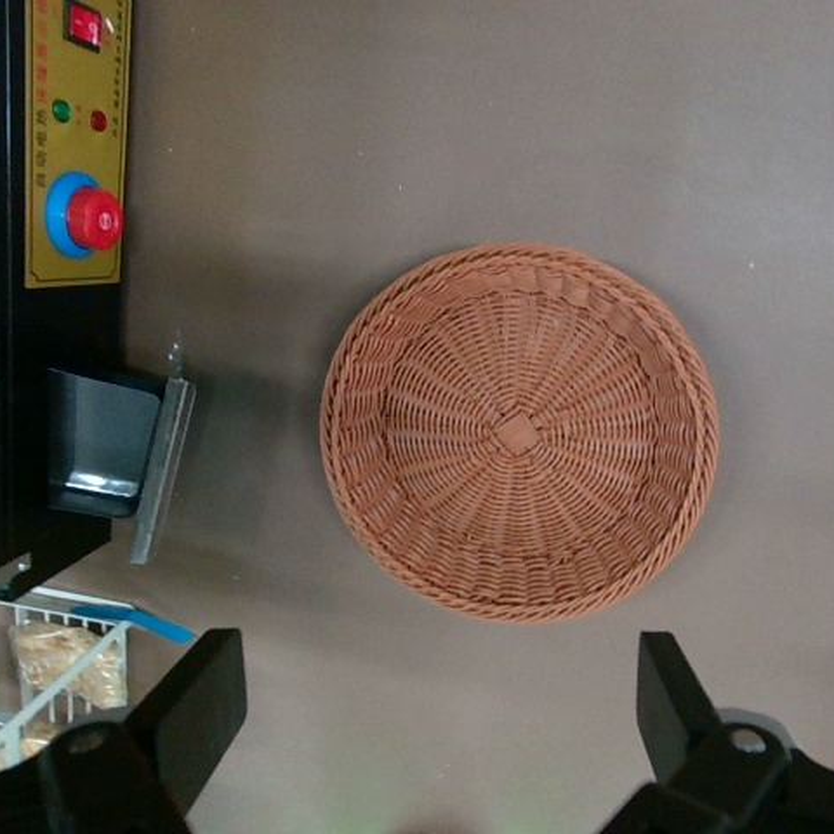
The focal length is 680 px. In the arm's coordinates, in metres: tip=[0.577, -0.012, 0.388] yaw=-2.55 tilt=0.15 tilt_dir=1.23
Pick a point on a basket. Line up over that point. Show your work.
Basket: at (522, 433)
Where the gripper would land: (536, 372)
Offset right in the picture ≈ -0.011 m
Offset up in the picture ≈ -0.049 m
Picture right, in the arm's axes = (cos(yaw), sin(yaw)) = (cos(-2.55), sin(-2.55)) = (-0.830, -0.558)
Picture up, in the arm's axes = (-sin(yaw), cos(yaw)) = (0.558, -0.830)
Move = offset right × picture right + offset up × picture up = -0.011 × (-0.830, -0.558) + (-0.049) × (0.558, -0.830) = (-0.018, 0.047) m
Target = tip + move = (0.577, -0.012) + (-0.018, 0.047) = (0.559, 0.035) m
Length of the move = √((-0.018)² + 0.047²) = 0.050 m
Lined up already (within 0.02 m)? 0.050 ≥ 0.02, so no
